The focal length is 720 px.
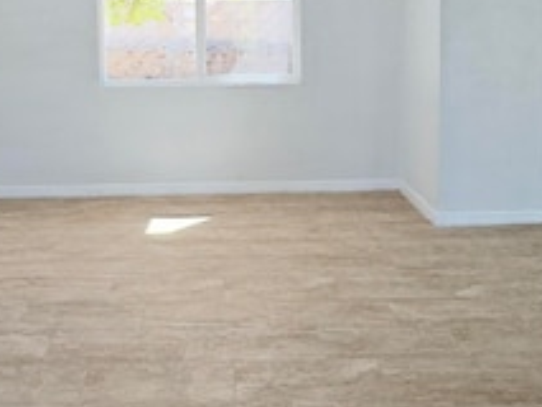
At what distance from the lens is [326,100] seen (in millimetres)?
5519

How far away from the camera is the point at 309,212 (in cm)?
511

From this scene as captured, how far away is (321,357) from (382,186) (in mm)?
2876

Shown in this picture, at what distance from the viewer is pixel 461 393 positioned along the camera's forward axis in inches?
109

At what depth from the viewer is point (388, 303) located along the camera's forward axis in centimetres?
357

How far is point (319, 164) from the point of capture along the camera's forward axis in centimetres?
566

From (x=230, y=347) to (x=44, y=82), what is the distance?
120 inches

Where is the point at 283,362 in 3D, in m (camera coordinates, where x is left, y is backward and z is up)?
(-0.04, -2.98, -0.62)

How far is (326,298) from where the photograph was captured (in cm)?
362

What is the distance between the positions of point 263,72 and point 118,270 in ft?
7.29

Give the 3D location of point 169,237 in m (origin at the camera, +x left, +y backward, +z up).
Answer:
(0.64, -4.54, -0.20)

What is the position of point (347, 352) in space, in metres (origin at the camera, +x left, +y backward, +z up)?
(-0.31, -3.07, -0.59)

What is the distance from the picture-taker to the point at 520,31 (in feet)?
15.1

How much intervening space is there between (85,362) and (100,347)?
0.14m

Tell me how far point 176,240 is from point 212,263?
0.49 metres

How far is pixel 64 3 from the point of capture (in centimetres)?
514

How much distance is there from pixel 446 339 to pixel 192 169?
2871mm

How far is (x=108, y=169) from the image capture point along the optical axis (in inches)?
216
